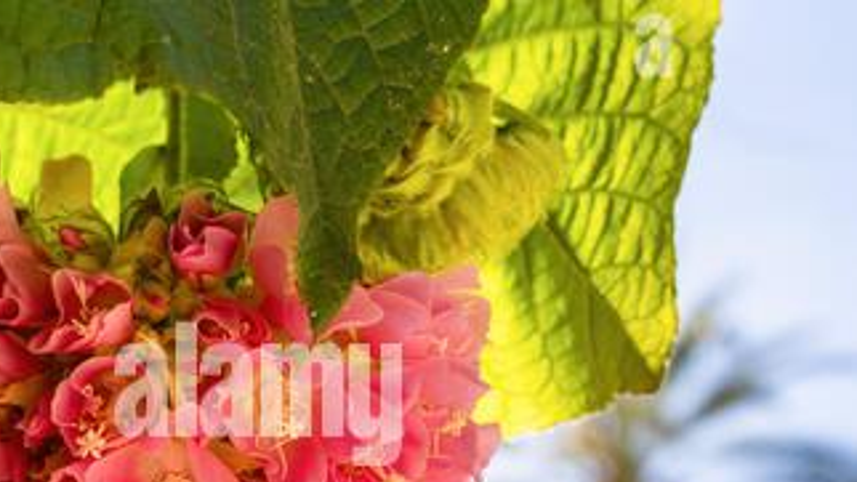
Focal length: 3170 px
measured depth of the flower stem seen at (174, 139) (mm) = 654
